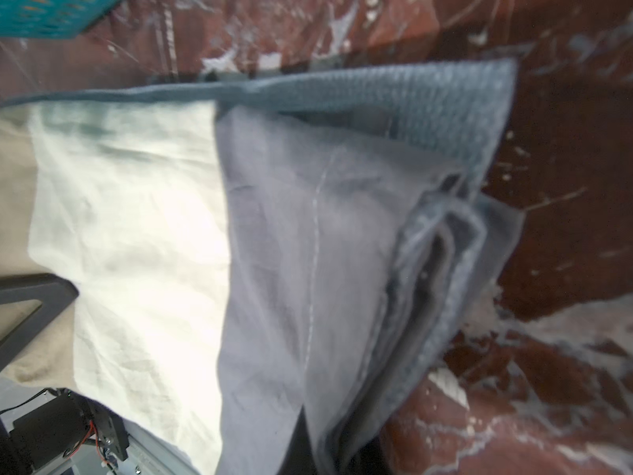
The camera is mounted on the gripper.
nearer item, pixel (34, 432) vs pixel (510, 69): pixel (510, 69)
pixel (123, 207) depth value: 14.5 centimeters
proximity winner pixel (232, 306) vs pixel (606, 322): pixel (606, 322)
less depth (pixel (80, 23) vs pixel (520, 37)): pixel (520, 37)
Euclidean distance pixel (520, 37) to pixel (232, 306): 13.4 centimeters
